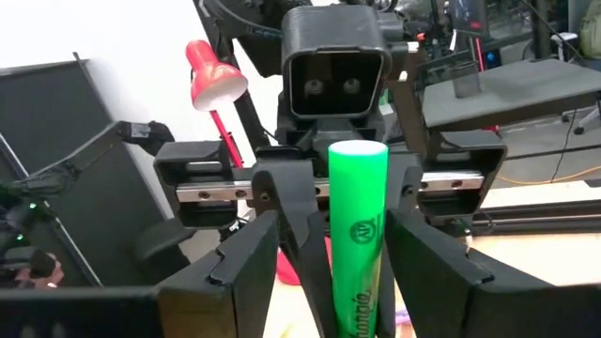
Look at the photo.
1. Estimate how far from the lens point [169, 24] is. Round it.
Looks like 2.05 m.
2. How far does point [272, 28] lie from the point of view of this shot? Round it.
About 0.19 m.
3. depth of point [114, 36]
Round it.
Its depth is about 2.09 m.
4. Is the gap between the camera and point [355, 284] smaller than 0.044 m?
No.
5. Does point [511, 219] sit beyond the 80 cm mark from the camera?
No.
